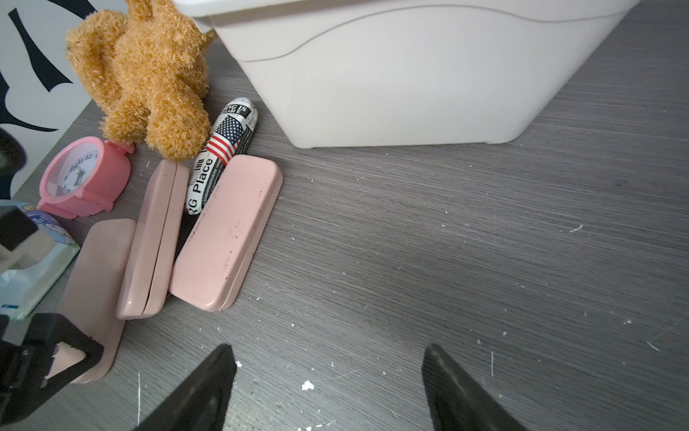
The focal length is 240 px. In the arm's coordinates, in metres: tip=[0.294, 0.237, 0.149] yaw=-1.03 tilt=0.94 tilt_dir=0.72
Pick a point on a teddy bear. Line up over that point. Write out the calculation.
Teddy bear: pixel (135, 57)
Going straight down, the gripper lands at: (372, 349)
Offset right in the picture ≈ -0.292 m
Offset up in the picture ≈ 0.328 m
Picture right, in the arm's axes = (cos(yaw), sin(yaw)) = (cos(-1.03), sin(-1.03)) = (0.515, -0.857)
Picture up, in the arm's axes = (-sin(yaw), cos(yaw)) = (0.857, 0.515)
Move = offset right × picture right + offset up × picture up = -0.292 × (0.515, -0.857) + 0.328 × (0.857, 0.515) = (0.131, 0.419) m
Target = tip + move = (0.294, 0.237) + (0.131, 0.419) = (0.425, 0.656) m
Distance to move = √(0.131² + 0.419²) = 0.439 m
Already lined up (within 0.02 m)? 0.439 ≥ 0.02, so no
